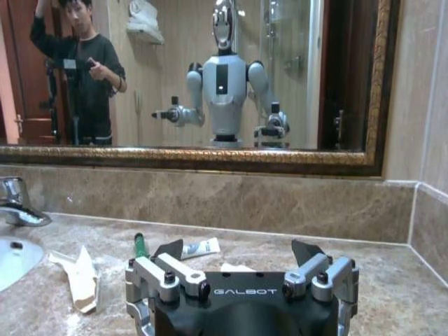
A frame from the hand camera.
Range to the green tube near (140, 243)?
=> 56.0 cm
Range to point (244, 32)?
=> 289.6 cm
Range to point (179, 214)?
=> 69.1 cm
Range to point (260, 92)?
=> 144.1 cm
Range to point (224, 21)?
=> 137.2 cm
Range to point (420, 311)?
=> 39.7 cm
